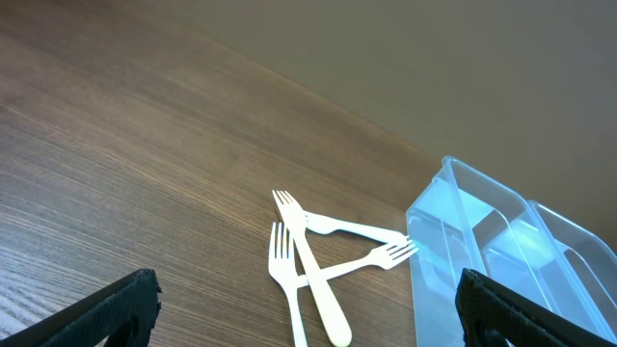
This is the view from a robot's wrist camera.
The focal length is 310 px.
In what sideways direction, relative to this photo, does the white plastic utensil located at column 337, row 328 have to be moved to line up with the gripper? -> left
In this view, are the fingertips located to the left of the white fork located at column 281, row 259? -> no
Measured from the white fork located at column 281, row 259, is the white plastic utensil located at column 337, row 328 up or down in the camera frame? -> down
